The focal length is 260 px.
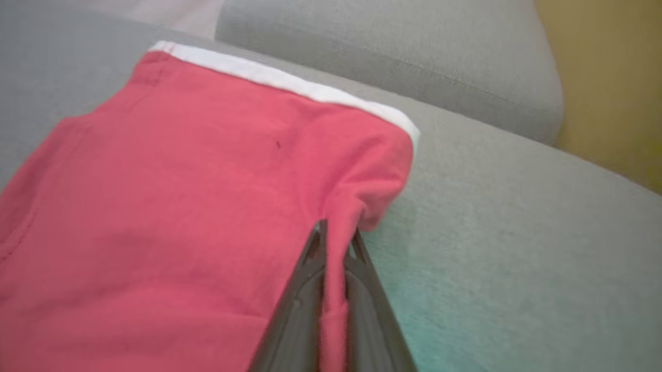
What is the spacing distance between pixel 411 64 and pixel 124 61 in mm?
321

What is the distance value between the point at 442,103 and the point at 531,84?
13.3 centimetres

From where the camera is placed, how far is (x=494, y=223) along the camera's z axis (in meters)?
0.165

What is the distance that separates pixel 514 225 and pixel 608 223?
0.294ft

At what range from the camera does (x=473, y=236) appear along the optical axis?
0.157 metres

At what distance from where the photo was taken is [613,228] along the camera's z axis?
0.182 metres

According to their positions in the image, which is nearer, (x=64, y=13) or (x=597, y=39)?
(x=64, y=13)

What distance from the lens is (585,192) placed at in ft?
0.648

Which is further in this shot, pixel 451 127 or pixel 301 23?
pixel 301 23

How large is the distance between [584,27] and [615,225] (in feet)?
1.544

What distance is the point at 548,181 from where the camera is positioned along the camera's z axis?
0.644 ft

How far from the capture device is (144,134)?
13.9 cm

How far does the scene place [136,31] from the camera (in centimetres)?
22.8

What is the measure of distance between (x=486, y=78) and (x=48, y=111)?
454mm

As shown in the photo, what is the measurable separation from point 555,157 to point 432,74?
0.644ft

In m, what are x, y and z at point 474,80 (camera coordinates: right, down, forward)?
(0.193, -0.173, 0.340)

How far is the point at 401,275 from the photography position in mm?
137

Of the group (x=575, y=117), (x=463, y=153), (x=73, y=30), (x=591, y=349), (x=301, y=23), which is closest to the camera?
(x=591, y=349)

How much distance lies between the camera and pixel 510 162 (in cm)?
20.1

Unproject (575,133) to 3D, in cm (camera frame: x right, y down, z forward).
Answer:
(38.6, -11.8, 38.9)

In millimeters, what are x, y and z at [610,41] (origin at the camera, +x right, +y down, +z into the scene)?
(428, -257, 361)

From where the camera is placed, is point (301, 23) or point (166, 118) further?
point (301, 23)

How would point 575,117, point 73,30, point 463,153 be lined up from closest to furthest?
1. point 463,153
2. point 73,30
3. point 575,117
